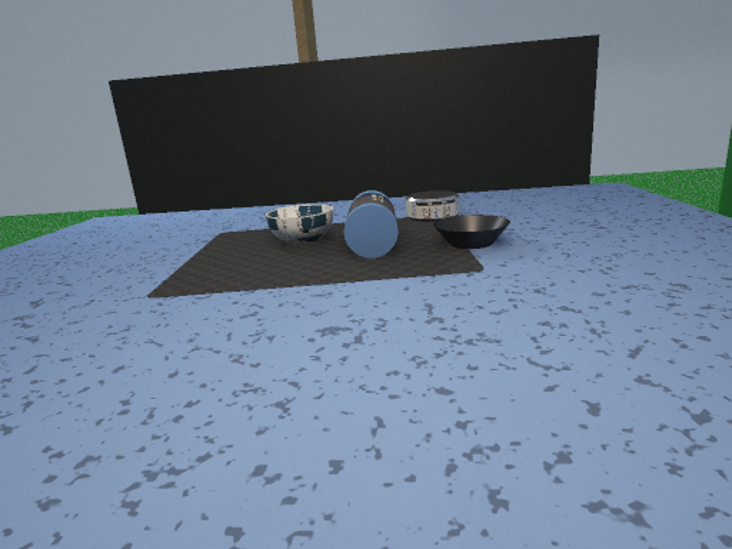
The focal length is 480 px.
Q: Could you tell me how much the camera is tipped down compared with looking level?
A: around 18 deg
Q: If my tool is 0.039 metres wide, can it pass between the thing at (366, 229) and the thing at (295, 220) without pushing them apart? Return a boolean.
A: false
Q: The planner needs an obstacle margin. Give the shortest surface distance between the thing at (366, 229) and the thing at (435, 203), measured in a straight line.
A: around 0.056 metres
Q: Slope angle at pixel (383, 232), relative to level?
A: around 90 deg
